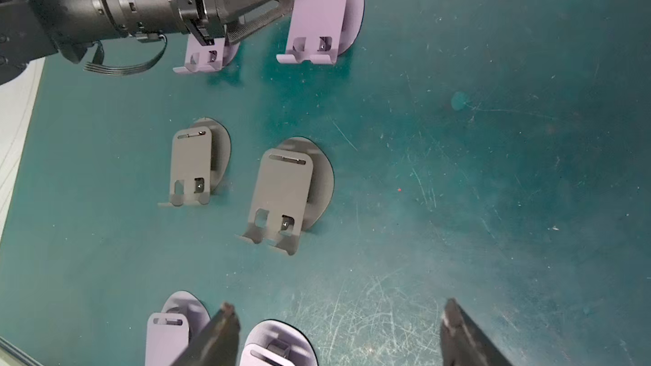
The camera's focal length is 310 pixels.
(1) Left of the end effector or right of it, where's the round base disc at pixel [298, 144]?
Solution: Left
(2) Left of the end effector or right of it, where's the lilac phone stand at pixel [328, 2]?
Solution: Left
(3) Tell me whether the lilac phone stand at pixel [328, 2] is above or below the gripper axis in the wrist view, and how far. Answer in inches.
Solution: 2.8 in up
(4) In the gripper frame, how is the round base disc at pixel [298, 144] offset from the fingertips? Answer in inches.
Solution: 1.7 in left, 1.9 in down and 8.5 in forward
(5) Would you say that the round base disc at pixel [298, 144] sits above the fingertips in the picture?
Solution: Yes
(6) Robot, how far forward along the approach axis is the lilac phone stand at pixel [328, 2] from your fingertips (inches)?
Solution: 10.7 in
